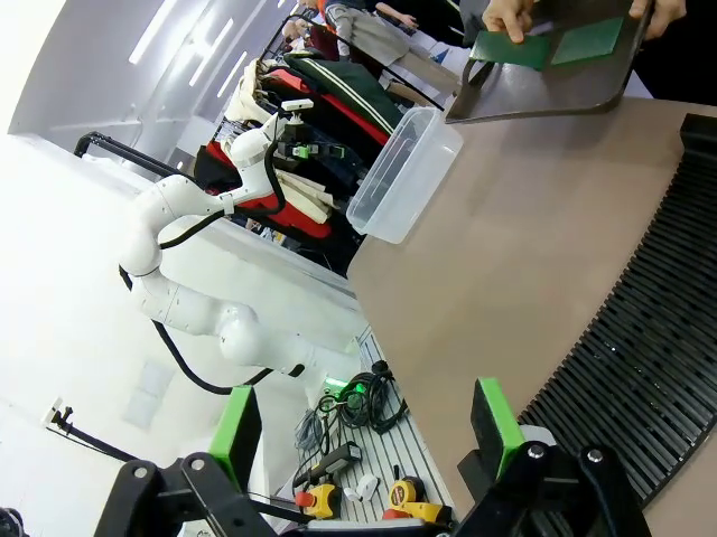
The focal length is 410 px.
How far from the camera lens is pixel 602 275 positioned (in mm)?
398

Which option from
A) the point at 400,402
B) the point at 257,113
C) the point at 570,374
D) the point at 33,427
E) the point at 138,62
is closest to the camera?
the point at 570,374

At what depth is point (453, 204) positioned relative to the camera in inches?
30.71

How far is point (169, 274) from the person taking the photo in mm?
1920

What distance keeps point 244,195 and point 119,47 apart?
7.771 feet

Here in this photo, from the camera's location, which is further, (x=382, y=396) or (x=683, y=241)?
(x=382, y=396)

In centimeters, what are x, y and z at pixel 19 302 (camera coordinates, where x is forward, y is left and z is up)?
(178.4, 200.2, -13.9)

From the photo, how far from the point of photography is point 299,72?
5.864ft

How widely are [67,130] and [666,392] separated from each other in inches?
125.67

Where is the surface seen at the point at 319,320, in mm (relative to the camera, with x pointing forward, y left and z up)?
(2177, 212, -225)

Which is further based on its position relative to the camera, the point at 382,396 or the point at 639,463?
the point at 382,396

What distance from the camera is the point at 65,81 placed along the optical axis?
1.793 metres

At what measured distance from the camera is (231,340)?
933 millimetres

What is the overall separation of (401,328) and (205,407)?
6.354 ft

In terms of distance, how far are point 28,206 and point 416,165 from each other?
6.767 ft

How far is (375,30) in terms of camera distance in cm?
283.2

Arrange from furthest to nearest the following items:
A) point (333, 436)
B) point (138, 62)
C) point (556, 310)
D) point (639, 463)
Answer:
point (138, 62) > point (333, 436) > point (556, 310) > point (639, 463)

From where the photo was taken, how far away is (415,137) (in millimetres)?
972

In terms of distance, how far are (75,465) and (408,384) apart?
279.5 centimetres

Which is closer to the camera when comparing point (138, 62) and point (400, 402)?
point (400, 402)

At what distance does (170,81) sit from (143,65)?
1027mm

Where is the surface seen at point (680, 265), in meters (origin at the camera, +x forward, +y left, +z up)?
(0.301, -0.307, 0.013)

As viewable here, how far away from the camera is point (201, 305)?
3.107 ft
